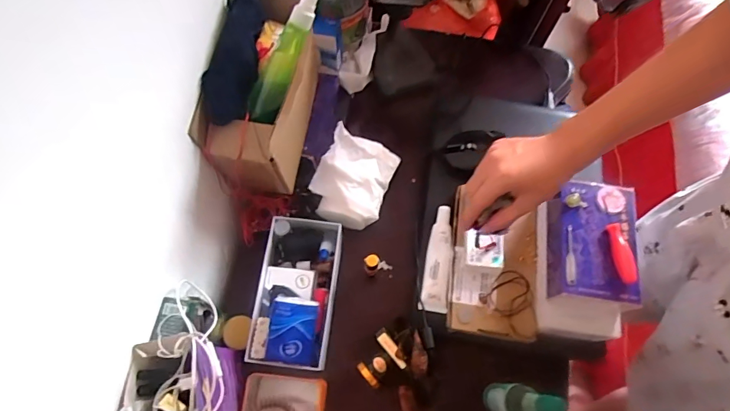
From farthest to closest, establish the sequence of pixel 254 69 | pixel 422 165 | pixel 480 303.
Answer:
pixel 422 165, pixel 480 303, pixel 254 69

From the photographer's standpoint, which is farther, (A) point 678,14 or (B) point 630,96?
(A) point 678,14

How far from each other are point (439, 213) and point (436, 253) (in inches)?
2.26

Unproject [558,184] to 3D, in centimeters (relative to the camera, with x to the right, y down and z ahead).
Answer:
(20.2, -2.2, 45.4)

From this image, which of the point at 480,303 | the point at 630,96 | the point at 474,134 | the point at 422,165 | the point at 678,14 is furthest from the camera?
the point at 678,14

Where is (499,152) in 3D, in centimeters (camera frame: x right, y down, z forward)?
(14.2, -5.6, 46.0)

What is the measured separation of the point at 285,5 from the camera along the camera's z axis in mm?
511

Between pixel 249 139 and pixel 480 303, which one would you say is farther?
pixel 480 303

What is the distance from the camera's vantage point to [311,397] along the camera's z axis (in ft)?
2.05

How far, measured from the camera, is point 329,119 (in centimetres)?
65.6

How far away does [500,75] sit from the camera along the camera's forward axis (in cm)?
75.8

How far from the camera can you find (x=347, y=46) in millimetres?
680

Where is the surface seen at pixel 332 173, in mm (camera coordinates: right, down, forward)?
(-45, -44, 601)

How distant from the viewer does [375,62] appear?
2.422 feet

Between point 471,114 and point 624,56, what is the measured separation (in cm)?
95.5

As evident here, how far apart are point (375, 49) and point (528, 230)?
0.39m

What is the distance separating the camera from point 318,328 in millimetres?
543

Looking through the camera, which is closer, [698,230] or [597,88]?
[698,230]

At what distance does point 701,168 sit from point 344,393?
92.6 cm

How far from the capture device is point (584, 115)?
0.44 meters

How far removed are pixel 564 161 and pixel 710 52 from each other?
14.7cm

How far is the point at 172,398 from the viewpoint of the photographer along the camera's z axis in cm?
41.2

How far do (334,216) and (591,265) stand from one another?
331 millimetres
